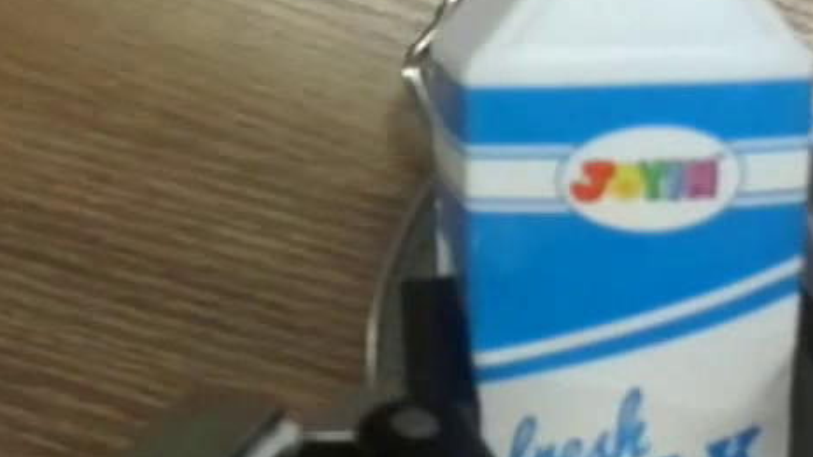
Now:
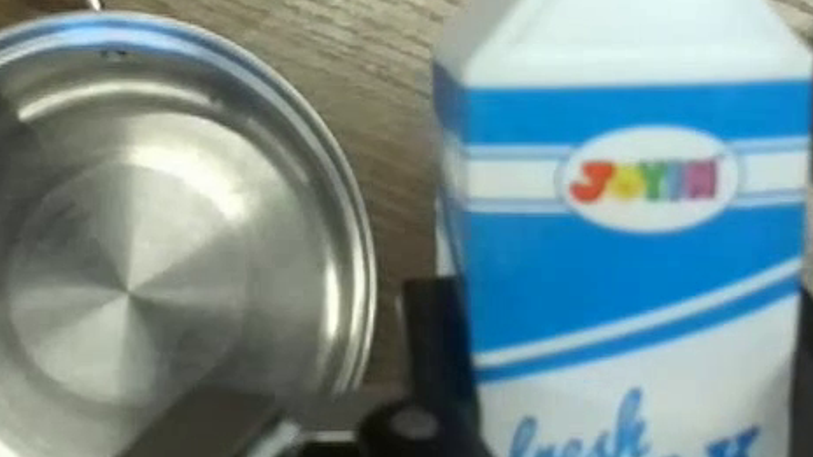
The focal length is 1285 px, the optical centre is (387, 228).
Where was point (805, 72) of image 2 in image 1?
moved
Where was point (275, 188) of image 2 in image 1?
hidden
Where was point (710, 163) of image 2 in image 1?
moved
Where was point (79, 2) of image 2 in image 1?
hidden
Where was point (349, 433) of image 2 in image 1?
on the gripper
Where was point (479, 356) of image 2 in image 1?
on the gripper
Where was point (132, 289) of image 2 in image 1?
hidden
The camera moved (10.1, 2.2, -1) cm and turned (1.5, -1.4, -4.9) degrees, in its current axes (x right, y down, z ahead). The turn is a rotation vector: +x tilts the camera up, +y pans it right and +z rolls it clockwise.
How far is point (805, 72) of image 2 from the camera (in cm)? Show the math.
Match in image 1: it moved, so can't triangulate
Depth by eye ≈ 14.8 cm
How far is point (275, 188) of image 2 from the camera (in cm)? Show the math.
Match in image 1: hidden, so can't triangulate
Depth by eye ≈ 25.1 cm
